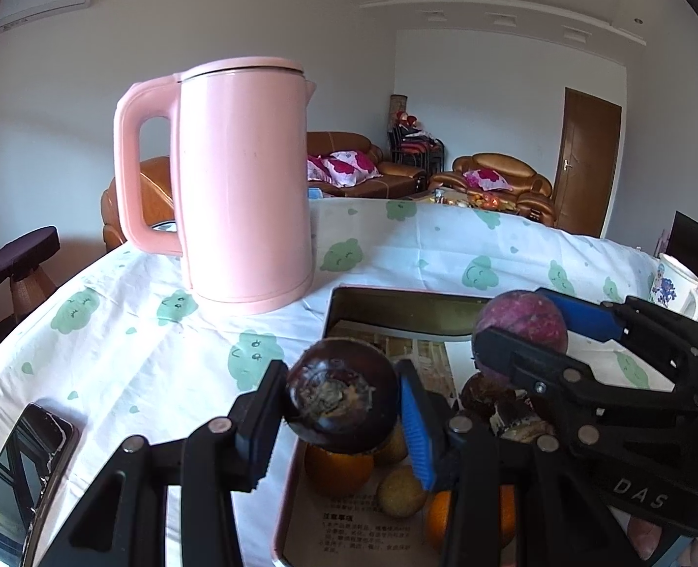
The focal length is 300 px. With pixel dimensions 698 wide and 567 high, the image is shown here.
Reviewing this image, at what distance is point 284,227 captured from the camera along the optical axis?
10.41 inches

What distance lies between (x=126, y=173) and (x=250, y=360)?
192mm

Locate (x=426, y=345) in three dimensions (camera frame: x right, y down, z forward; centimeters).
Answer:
(6.5, 5.1, 24.1)

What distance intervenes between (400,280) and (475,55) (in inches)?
181.59

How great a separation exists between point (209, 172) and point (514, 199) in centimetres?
340.9

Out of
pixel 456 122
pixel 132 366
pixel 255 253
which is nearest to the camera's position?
pixel 132 366

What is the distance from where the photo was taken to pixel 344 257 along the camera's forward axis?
1.218 feet

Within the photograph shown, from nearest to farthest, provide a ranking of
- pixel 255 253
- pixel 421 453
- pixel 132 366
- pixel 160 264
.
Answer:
1. pixel 421 453
2. pixel 132 366
3. pixel 255 253
4. pixel 160 264

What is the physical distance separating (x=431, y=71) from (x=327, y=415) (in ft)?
16.02

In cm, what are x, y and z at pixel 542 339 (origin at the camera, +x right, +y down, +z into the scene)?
(8.4, 2.4, 11.0)

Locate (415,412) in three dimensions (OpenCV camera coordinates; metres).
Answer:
(0.021, 0.039, 0.085)

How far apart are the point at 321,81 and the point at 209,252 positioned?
3466 mm

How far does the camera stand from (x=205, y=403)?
175mm

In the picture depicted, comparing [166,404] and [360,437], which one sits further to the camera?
[166,404]

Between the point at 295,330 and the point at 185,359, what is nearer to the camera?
the point at 185,359

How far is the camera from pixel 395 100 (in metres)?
4.00

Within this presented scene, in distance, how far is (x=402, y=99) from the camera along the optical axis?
3.97m

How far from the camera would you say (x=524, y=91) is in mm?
2964

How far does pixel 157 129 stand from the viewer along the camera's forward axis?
171.5cm

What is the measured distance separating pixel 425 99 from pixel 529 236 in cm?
444.1

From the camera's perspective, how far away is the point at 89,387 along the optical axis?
16.1 centimetres

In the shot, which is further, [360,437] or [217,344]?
[217,344]

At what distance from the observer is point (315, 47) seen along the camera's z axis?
257.5 centimetres
